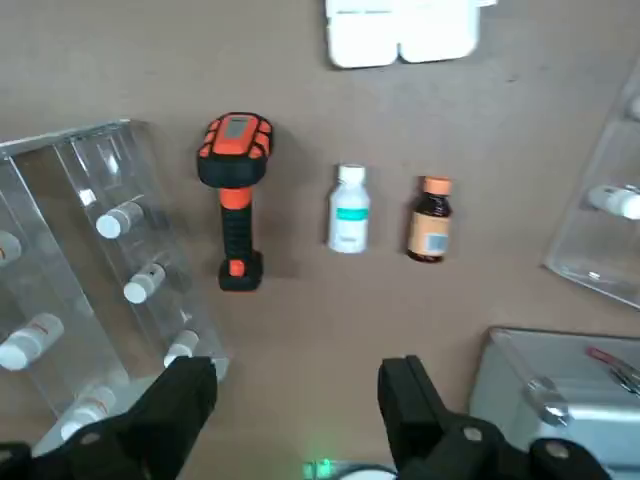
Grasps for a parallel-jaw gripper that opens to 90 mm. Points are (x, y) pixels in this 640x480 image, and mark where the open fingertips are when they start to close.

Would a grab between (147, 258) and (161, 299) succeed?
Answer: Yes

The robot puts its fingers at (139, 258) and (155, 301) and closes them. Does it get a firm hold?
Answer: Yes

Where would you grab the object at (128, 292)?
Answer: [[130, 268], [162, 294]]

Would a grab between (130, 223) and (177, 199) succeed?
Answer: No

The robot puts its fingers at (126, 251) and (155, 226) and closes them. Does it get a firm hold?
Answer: No

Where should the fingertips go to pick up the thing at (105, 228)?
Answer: [[108, 201], [135, 236]]

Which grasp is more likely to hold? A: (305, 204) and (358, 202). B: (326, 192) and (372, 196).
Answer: B

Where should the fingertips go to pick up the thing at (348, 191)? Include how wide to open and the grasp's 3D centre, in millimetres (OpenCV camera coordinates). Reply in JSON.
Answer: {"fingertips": [[322, 203], [375, 206]], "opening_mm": 64, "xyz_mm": [31, -47, 468]}

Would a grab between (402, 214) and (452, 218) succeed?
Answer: Yes

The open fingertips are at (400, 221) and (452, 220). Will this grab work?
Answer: Yes

